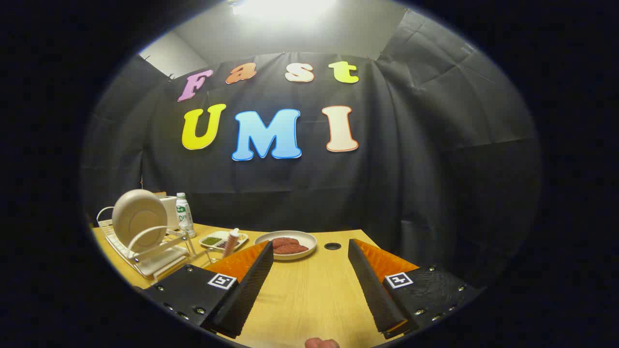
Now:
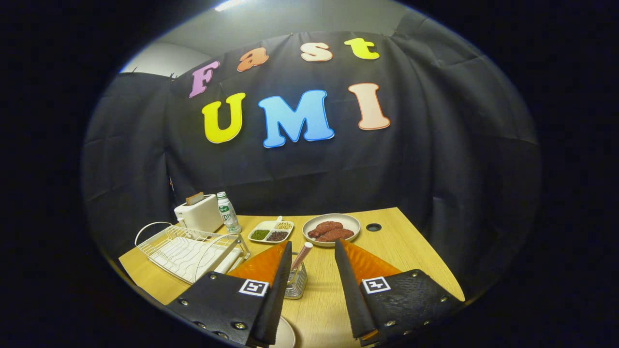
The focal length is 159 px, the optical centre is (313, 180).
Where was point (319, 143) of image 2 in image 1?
[286, 161]
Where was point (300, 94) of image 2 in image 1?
[275, 112]
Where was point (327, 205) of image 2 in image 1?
[286, 224]
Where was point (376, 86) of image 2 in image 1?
[349, 109]
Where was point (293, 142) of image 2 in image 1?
[261, 158]
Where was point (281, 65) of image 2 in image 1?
[265, 82]
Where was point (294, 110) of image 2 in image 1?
[266, 126]
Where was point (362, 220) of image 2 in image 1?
[321, 238]
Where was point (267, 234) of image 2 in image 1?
[218, 242]
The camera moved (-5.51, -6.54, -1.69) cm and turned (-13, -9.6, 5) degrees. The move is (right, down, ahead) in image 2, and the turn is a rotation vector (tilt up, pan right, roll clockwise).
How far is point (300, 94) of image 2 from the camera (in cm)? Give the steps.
Match in image 1: (275, 112)
Lens distortion: too large to triangulate
Depth ≈ 67.9 cm
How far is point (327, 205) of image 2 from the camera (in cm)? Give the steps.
Match in image 1: (286, 224)
Lens distortion: too large to triangulate
Depth ≈ 78.5 cm
